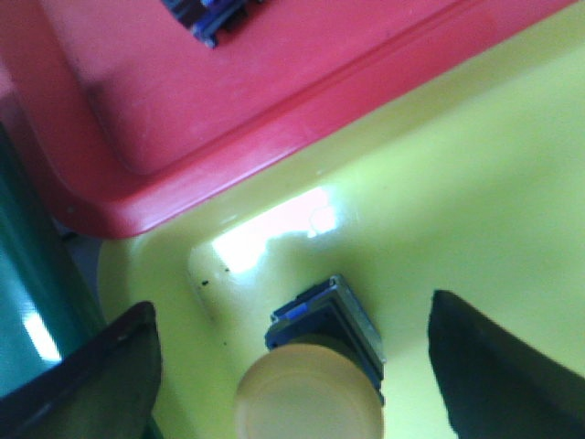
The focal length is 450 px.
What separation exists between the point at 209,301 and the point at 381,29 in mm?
131

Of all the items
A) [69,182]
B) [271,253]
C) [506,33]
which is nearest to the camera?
[506,33]

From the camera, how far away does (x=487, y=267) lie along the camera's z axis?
17.5cm

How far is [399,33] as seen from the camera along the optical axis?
17.2 centimetres

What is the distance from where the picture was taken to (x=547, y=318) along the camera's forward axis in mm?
173

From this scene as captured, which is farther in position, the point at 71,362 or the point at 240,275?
the point at 240,275

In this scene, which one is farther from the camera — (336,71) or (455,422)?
(336,71)

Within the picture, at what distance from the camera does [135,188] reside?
170 mm

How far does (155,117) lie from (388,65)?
0.100m

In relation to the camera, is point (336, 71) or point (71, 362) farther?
point (336, 71)

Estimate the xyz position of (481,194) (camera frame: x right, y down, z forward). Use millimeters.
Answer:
(74, -6, 174)

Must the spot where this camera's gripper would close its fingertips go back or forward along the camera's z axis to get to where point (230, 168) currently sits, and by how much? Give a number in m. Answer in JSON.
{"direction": "forward", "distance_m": 0.040}

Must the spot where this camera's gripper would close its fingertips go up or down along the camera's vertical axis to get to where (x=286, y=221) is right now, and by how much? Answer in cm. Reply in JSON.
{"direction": "up", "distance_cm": 2.7}

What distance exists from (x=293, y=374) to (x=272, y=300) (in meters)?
0.082

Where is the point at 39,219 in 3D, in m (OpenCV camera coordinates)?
(-0.077, 0.003, 0.139)

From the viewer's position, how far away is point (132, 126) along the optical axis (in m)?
0.193

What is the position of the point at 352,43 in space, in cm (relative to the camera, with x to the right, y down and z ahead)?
(2.4, -6.5, 17.6)

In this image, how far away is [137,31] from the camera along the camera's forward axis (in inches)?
7.52

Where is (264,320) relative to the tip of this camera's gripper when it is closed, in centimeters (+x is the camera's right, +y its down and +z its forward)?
(-1.4, 1.6, 7.5)

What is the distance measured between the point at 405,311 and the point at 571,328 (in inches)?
2.40

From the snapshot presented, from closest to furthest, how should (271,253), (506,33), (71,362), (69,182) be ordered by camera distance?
(71,362), (506,33), (69,182), (271,253)

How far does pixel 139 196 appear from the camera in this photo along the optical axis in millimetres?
163

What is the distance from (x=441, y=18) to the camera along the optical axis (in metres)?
0.147

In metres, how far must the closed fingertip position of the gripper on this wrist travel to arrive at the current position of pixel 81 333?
0.068

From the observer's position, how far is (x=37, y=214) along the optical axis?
0.139 m

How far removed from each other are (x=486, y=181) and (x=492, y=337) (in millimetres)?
99

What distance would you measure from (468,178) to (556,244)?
40 mm
